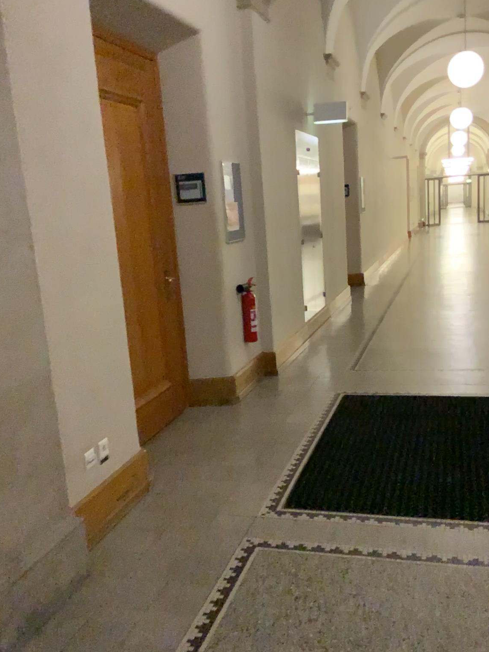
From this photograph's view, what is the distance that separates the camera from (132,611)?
2539 millimetres

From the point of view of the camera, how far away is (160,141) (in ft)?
15.6

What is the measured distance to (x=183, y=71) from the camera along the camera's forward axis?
15.6 ft

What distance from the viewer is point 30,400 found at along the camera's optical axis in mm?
2538

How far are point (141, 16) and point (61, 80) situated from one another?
1.27m

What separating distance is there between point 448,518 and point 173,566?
4.15 ft

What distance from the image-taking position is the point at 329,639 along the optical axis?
7.48 ft

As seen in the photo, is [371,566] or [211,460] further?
[211,460]

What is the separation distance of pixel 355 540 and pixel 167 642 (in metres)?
0.99

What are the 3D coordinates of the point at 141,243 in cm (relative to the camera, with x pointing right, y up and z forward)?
(-66, 53, 438)

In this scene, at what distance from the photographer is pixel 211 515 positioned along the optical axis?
331 cm

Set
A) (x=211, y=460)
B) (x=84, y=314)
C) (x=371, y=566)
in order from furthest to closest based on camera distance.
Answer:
(x=211, y=460)
(x=84, y=314)
(x=371, y=566)

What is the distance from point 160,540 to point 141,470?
25.7 inches

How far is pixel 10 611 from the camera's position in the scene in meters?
2.35

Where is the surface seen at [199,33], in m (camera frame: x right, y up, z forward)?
(-0.31, 2.03, 4.75)

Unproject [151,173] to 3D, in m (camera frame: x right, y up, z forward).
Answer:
(-0.62, 1.01, 4.53)

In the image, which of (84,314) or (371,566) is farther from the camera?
(84,314)

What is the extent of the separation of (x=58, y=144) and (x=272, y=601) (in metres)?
2.10

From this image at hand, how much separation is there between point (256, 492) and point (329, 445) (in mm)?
788

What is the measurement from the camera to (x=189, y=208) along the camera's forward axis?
4984mm

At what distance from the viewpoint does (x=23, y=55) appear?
256 cm

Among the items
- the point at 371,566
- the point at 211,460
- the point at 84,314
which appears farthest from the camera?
the point at 211,460
